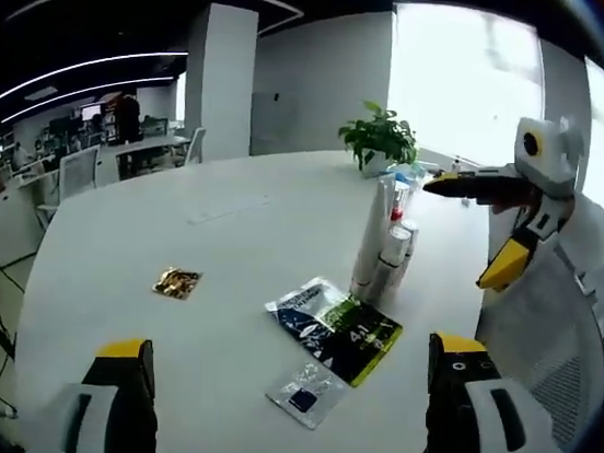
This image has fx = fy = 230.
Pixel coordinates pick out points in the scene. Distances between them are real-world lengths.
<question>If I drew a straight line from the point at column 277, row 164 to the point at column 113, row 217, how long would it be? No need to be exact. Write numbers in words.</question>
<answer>Seventy-seven centimetres</answer>
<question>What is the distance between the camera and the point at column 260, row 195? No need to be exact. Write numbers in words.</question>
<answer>Sixty-nine centimetres</answer>
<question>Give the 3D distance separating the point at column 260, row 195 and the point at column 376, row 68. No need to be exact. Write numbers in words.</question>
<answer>Two hundred fifty-one centimetres</answer>
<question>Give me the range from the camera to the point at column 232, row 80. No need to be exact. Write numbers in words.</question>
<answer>Two hundred forty-seven centimetres</answer>
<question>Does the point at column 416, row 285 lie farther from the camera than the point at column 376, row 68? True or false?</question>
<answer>False</answer>
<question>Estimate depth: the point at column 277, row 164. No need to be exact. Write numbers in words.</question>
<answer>One hundred eight centimetres</answer>
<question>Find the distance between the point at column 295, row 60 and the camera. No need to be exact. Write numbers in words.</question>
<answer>Two hundred eighty-one centimetres</answer>
